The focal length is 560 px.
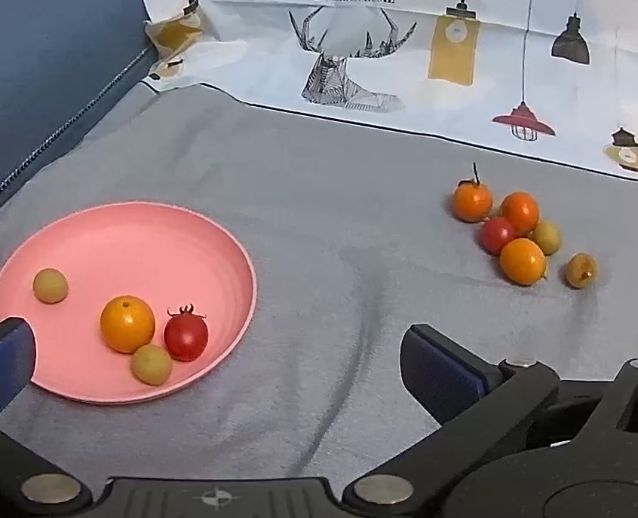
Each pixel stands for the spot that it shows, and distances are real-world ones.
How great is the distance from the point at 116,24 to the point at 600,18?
64.6cm

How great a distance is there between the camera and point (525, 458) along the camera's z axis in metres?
0.07

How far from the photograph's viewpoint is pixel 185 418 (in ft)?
1.16

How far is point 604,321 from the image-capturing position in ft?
1.41

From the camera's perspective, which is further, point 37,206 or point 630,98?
point 630,98

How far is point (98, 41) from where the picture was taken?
1.892 ft

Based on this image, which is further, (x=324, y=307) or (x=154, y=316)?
(x=324, y=307)

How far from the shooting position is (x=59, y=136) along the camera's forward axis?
0.53 m

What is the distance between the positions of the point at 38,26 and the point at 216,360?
399 mm

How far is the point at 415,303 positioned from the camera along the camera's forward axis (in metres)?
0.44

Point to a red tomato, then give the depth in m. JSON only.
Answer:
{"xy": [185, 335], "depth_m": 0.372}

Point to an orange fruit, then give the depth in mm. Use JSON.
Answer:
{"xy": [128, 324], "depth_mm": 362}

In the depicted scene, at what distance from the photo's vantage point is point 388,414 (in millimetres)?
357

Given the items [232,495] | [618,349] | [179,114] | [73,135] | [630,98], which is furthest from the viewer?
[630,98]

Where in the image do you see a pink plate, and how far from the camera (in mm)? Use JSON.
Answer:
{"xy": [142, 236], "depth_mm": 459}

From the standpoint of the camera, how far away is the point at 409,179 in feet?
1.84

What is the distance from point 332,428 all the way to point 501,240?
0.769 ft

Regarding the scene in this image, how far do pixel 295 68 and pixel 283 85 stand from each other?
4.0cm

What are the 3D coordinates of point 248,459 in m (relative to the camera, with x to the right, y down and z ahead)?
(-0.040, 0.125, 0.333)

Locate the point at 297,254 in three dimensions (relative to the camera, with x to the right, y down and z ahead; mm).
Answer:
(-18, -4, 476)
